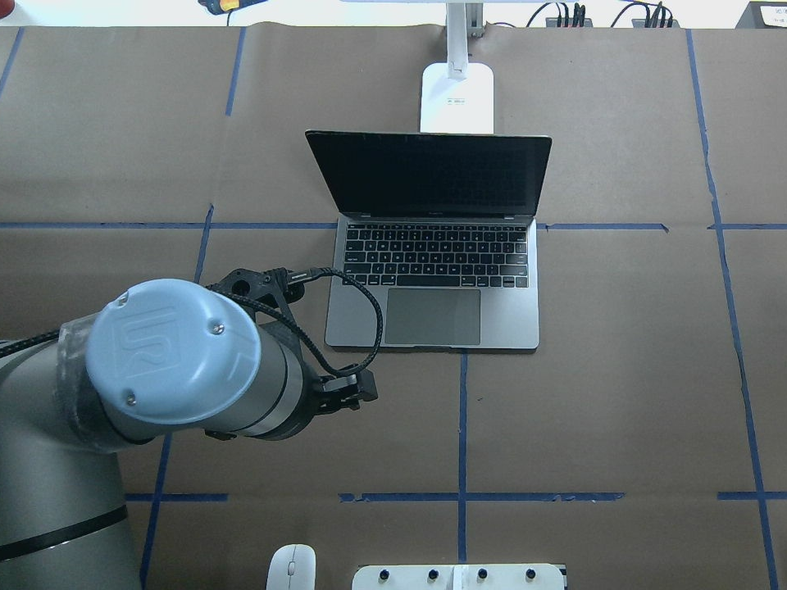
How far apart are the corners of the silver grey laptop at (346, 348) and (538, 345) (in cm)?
27.6
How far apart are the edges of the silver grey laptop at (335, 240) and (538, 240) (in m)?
0.313
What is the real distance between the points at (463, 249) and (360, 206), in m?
0.179
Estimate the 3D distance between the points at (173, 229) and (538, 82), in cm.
64.6
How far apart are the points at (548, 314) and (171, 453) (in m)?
0.553
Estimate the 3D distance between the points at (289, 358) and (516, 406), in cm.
43.9
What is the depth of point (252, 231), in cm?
89.1
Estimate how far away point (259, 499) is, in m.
0.755
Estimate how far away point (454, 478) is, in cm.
76.4
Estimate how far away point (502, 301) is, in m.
0.845
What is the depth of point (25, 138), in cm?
94.1
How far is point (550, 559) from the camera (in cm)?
72.8
